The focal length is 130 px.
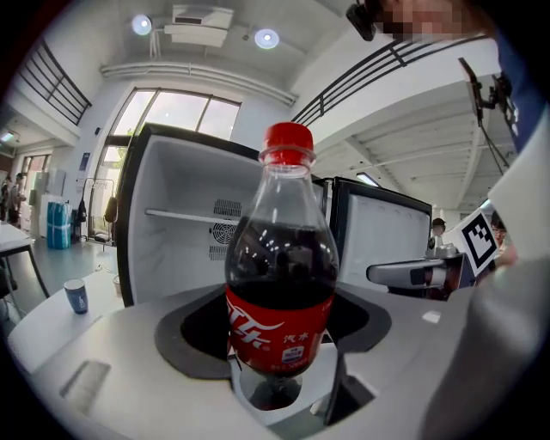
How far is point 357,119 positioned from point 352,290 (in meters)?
1.855

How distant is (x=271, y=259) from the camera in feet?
0.251

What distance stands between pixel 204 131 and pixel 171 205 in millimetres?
3756

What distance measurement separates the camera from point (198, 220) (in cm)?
21.2

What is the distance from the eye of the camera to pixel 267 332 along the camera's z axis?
7.5 centimetres

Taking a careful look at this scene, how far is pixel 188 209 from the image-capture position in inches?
13.27

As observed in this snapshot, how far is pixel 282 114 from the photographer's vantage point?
10.751 ft

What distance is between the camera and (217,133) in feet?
9.695

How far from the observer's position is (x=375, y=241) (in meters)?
0.290

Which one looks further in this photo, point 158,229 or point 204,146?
point 158,229

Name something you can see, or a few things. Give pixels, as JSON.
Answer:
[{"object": "clear plastic cola bottle", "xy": [281, 283]}]

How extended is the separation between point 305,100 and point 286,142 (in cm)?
378.8

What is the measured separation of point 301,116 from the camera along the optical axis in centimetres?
252.5

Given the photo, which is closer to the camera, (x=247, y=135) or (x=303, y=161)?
(x=303, y=161)

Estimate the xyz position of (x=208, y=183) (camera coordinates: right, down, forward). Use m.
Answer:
(-0.198, -0.107, 0.353)

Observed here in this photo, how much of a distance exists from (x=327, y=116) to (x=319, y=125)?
210 millimetres

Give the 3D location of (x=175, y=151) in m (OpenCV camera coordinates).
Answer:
(-0.167, -0.114, 0.172)

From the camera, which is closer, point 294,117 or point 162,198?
point 162,198
